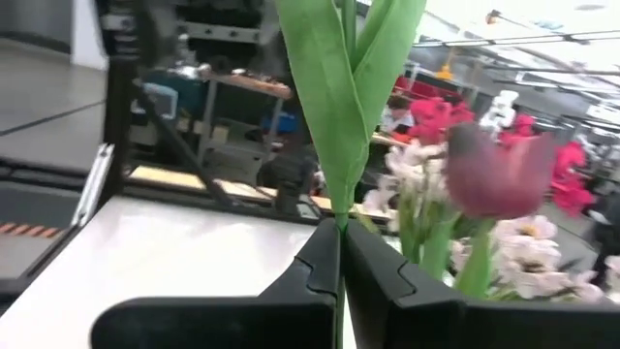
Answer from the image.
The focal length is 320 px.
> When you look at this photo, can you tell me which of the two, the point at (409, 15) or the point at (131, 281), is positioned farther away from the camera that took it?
That's the point at (131, 281).
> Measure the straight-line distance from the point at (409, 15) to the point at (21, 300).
Looks like 483 millimetres.
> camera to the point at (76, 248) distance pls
Close to 456 millimetres.
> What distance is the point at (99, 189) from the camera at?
Around 554 millimetres.
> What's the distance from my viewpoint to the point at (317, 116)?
It's roughly 94 millimetres from the lens.
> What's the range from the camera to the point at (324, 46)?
The point at (324, 46) sits about 89 millimetres away.
